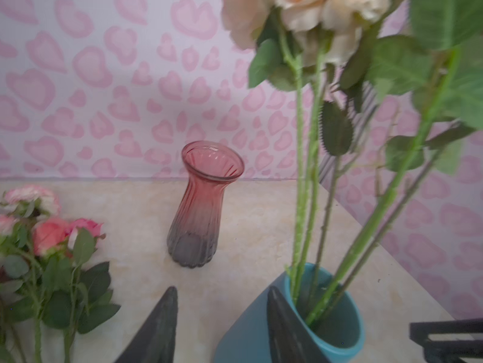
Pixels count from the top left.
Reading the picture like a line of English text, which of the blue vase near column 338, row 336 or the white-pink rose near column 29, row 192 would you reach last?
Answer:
the blue vase
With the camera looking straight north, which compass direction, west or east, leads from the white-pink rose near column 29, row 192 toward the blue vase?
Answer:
east
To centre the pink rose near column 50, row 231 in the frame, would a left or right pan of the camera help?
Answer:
left
